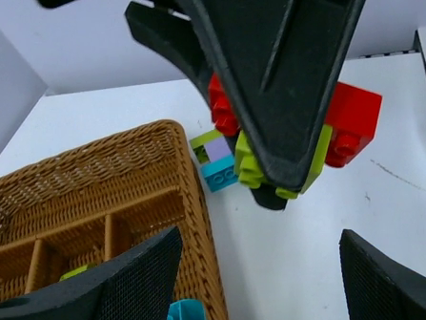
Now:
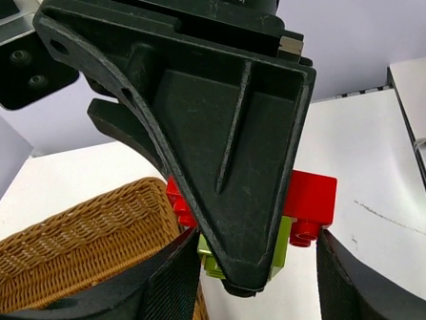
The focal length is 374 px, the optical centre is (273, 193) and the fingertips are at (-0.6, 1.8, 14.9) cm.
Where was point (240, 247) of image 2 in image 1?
[281, 145]
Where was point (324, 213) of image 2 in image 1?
[365, 127]
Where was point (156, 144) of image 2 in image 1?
[202, 36]
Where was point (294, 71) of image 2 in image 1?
out of view
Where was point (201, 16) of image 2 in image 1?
out of view
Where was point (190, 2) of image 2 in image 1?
out of view
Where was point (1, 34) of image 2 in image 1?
out of view
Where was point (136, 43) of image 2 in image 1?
out of view
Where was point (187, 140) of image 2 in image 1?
[233, 36]
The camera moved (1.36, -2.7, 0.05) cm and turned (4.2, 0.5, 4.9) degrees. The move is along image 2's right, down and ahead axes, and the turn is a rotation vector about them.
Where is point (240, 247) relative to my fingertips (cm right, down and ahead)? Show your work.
Match in image 1: (281, 145)
Lens distortion: small
With the camera's turn undone = (281, 145) rotated by (-4.2, -0.5, -4.9) degrees = (275, 172)
Disparity in y = 172 − 247 = -75 px
Pixels from centre = 172 − 193 = -21 px
Depth = (focal length × move down − pixels from centre × move ahead) ÷ disparity = (374 × (-2.7) − (-21) × 0.05) ÷ (-75) = (-1009.8 − (-1.05)) ÷ (-75) = -1008.75 ÷ (-75) = 13.4 cm
Right of the camera = (x − centre x) × depth ÷ focal length = (240 − 273) × 13.4 ÷ 374 = -1.2 cm
Down from the camera = (y − centre y) × depth ÷ focal length = (247 − 193) × 13.4 ÷ 374 = 1.9 cm
Offset = (right, down, depth) − fingertips = (-1.2, 1.9, 13.4) − (-0.6, 1.8, 14.9) = (-0.6, 0.1, -1.5) cm
Between the fingers? yes
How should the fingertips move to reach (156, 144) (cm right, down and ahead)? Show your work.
Match in image 1: (202, 36)
Lens distortion: small
With the camera's turn undone = (202, 36) rotated by (-4.2, -0.5, -4.9) degrees = (189, 74)
Disparity in y = 74 − 144 = -70 px
Pixels from centre = 74 − 193 = -119 px
Depth = (focal length × move down − pixels from centre × move ahead) ÷ disparity = (374 × (-2.7) − (-119) × 0.05) ÷ (-70) = (-1009.8 − (-5.95)) ÷ (-70) = -1003.85 ÷ (-70) = 14.3 cm
Right of the camera = (x − centre x) × depth ÷ focal length = (156 − 273) × 14.3 ÷ 374 = -4.5 cm
Down from the camera = (y − centre y) × depth ÷ focal length = (144 − 193) × 14.3 ÷ 374 = -1.9 cm
Offset = (right, down, depth) − fingertips = (-4.5, -1.9, 14.3) − (-0.6, 1.8, 14.9) = (-3.9, -3.7, -0.6) cm
Between the fingers? no
